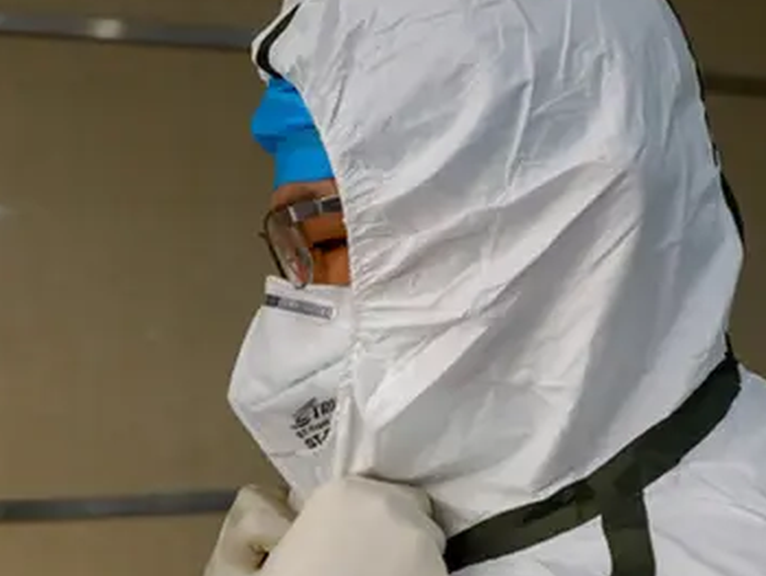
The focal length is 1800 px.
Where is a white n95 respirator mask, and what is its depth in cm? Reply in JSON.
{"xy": [294, 379], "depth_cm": 88.9}
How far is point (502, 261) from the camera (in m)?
0.824
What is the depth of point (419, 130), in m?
0.824
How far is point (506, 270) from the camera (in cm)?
82.0
